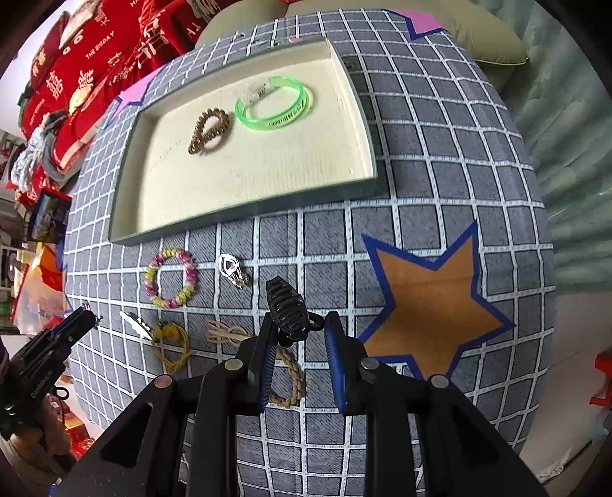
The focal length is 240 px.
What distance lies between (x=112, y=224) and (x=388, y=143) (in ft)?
1.036

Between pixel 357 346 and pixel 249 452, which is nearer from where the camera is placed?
pixel 357 346

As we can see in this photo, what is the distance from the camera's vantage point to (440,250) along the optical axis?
0.167 m

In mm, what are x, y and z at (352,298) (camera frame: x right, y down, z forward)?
(41, 28, 178)

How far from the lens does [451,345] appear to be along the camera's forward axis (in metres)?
0.154

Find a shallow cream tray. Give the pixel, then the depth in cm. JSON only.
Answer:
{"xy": [134, 172], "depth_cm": 24.8}

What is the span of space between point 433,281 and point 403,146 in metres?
0.122

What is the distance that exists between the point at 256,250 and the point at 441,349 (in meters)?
0.177

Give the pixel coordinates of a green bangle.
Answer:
[274,104]

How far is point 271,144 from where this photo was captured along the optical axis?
208 mm

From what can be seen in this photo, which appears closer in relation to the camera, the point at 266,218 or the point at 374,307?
the point at 374,307

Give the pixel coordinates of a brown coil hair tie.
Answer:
[208,129]

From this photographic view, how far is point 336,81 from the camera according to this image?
0.675 ft

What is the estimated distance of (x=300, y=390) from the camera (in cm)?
17.3

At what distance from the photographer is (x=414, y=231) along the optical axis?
17.3 cm

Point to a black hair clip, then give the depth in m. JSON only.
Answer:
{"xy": [287, 307], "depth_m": 0.118}

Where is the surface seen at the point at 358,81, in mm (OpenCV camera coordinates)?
(66, -202, 201)

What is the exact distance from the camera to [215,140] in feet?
0.739

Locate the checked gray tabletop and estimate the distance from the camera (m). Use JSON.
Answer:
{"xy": [439, 152], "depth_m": 0.175}

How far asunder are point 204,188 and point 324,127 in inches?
5.30

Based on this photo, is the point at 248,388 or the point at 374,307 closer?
the point at 248,388

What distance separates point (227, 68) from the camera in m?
0.214
